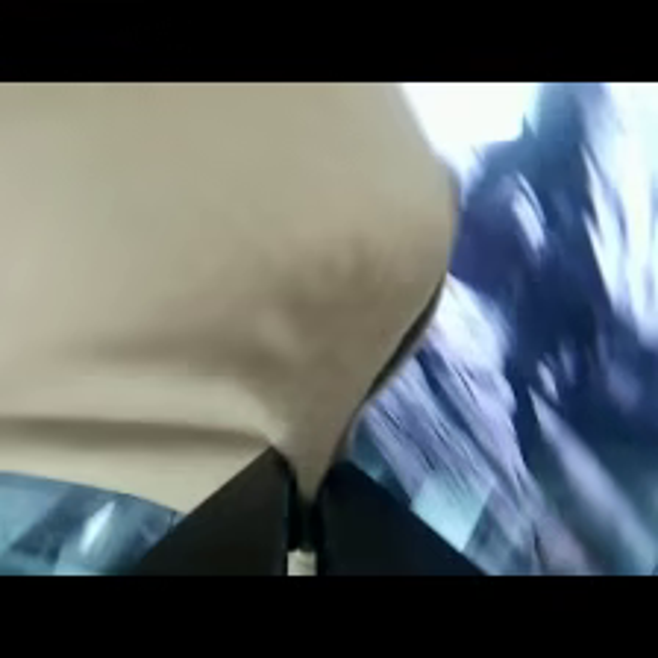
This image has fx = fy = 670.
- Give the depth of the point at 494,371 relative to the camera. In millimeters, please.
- It's roughly 217 mm from the lens.
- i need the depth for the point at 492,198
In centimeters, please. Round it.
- That's 18 cm.
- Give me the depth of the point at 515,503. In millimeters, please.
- The point at 515,503 sits about 245 mm away.
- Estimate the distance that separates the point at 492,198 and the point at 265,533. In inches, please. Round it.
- approx 4 in
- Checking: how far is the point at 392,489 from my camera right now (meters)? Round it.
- The camera is 0.28 m from the point at 392,489.
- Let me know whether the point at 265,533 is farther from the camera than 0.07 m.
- yes
